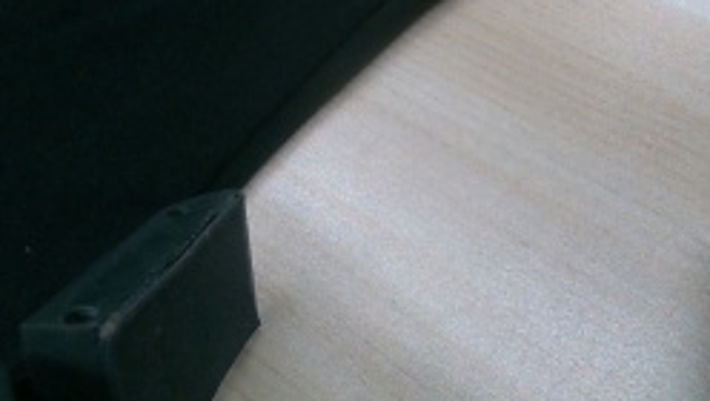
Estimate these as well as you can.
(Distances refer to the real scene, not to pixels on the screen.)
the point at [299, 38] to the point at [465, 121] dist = 0.042 m
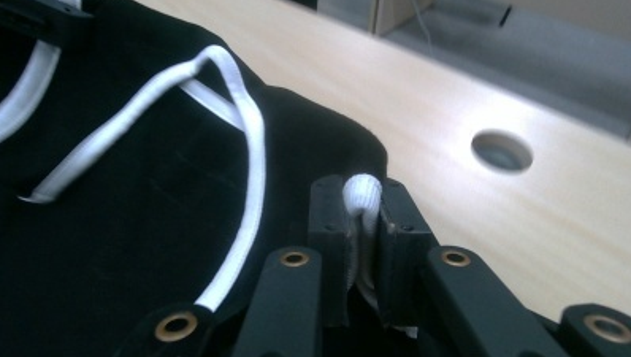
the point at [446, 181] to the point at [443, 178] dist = 0.004 m
